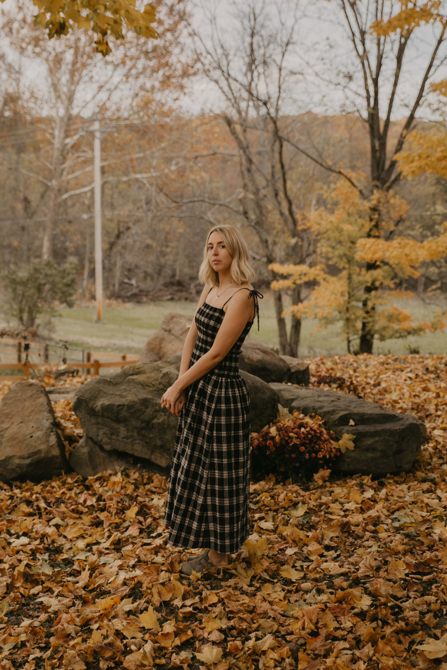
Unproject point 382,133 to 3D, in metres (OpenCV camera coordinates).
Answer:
(4.09, -5.21, 12.52)

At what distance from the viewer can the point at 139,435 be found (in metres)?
4.70

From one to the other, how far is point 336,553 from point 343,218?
9629mm

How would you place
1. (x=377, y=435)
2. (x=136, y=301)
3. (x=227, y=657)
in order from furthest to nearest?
(x=136, y=301) > (x=377, y=435) > (x=227, y=657)

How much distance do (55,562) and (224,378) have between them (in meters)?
1.84

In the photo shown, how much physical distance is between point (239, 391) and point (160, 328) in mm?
4806

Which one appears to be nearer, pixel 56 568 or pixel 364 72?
pixel 56 568

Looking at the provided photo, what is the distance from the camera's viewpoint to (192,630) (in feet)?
8.55

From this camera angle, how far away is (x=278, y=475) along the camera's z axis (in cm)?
467

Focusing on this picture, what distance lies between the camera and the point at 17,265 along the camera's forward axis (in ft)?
86.3

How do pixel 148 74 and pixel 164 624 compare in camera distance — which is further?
pixel 148 74

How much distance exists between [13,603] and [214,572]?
122 cm

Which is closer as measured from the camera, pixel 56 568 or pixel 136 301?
pixel 56 568

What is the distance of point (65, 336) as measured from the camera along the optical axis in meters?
17.4

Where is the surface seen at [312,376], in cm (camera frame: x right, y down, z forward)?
(151, 71, 827)

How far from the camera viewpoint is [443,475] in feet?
14.5

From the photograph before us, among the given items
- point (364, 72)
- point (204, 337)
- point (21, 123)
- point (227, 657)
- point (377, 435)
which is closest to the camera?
point (227, 657)

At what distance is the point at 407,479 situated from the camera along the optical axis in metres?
4.43

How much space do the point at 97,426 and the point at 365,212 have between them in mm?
9244

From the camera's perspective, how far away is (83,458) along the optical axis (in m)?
4.85

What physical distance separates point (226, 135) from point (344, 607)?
18937 millimetres

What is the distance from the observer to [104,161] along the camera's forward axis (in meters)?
23.6

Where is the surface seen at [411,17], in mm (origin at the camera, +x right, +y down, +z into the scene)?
(2424, -4084, 6242)
